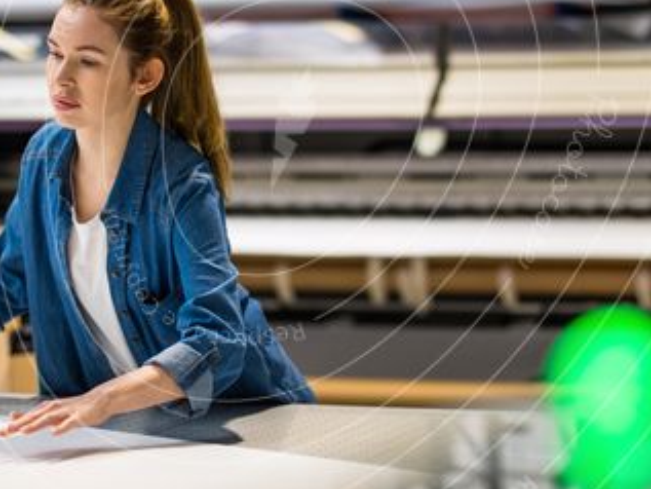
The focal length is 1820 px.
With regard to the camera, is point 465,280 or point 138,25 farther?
point 465,280

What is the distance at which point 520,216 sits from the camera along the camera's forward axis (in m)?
4.94

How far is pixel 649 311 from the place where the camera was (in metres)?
4.88

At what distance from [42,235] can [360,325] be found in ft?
12.1

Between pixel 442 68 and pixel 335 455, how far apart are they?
3.15 metres

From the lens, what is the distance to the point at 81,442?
203 centimetres

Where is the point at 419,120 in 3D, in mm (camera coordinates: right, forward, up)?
(259, 5001, 341)

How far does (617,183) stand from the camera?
16.1 ft

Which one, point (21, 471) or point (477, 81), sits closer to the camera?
point (21, 471)

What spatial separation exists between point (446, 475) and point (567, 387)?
8.99 ft

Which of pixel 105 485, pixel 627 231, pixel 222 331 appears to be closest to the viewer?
pixel 105 485

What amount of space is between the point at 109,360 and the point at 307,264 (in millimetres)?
2587

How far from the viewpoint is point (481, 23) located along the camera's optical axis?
5.51 m

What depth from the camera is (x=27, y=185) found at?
2.44m

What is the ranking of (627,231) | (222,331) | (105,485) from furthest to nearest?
1. (627,231)
2. (222,331)
3. (105,485)

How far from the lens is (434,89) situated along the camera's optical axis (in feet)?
16.3

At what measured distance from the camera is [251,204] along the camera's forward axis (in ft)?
16.9

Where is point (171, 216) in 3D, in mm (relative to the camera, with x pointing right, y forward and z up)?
(-201, 2374, 36)

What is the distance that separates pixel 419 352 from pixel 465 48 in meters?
1.33

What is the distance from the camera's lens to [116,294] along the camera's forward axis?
7.99 feet

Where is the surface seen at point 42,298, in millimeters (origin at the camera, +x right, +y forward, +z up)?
(-381, 2452, -73)

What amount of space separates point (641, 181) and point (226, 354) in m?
2.86

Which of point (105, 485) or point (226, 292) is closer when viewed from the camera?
point (105, 485)
